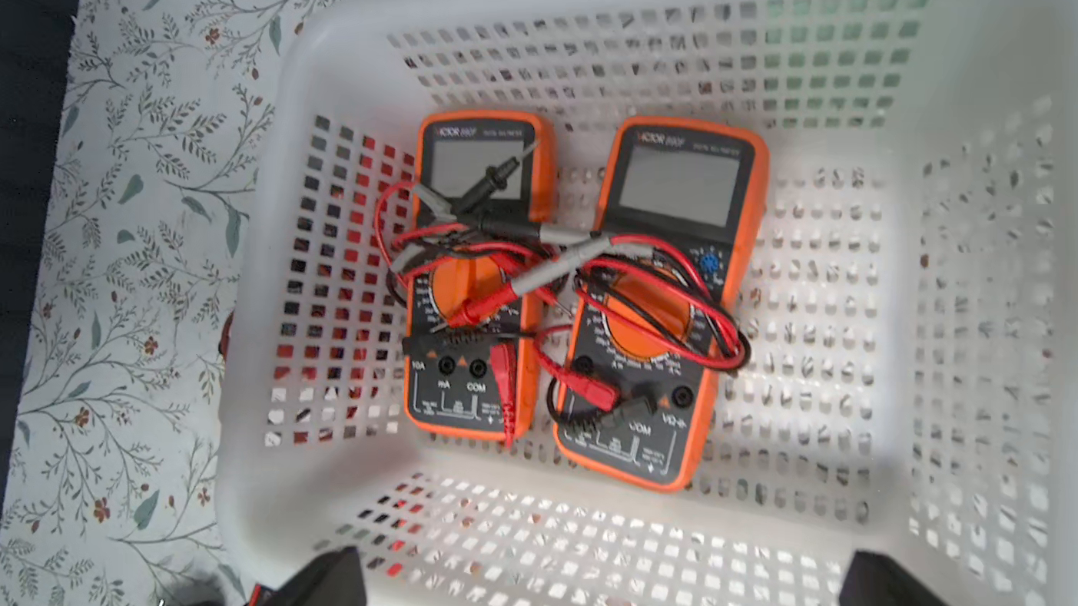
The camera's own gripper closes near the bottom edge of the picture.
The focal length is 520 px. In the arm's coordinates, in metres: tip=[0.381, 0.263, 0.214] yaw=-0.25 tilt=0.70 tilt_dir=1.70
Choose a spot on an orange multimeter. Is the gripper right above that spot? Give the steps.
Orange multimeter: pixel (684, 191)
Where the gripper would land: (720, 454)
Offset right in the image: about -0.010 m
Offset up in the image: about 0.127 m
Image right, in the arm's axes = (cos(yaw), sin(yaw)) = (cos(-0.25), sin(-0.25)) = (0.969, -0.247)
Image up, in the arm's axes = (-sin(yaw), cos(yaw)) = (0.247, 0.969)
Move = offset right * image right + offset up * image up = -0.010 * (0.969, -0.247) + 0.127 * (0.247, 0.969) = (0.022, 0.126) m
Target = tip + move = (0.381, 0.263) + (0.022, 0.126) = (0.403, 0.389) m
Length of the move = sqrt(0.022^2 + 0.126^2) = 0.128 m
Lined up (within 0.02 m)? 0.128 >= 0.02, so no
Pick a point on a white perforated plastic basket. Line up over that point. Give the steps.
White perforated plastic basket: pixel (930, 425)
Where the gripper would land: (720, 454)
Offset right in the image: about 0.098 m
Offset up in the image: about 0.020 m
Image right, in the arm's axes = (cos(yaw), sin(yaw)) = (cos(-0.25), sin(-0.25)) = (0.969, -0.247)
Image up, in the arm's axes = (-sin(yaw), cos(yaw)) = (0.247, 0.969)
Move = offset right * image right + offset up * image up = 0.098 * (0.969, -0.247) + 0.020 * (0.247, 0.969) = (0.100, -0.005) m
Target = tip + move = (0.381, 0.263) + (0.100, -0.005) = (0.481, 0.258) m
Length of the move = sqrt(0.100^2 + (-0.005)^2) = 0.100 m
Lined up before moving (within 0.02 m)? 0.100 >= 0.02, so no
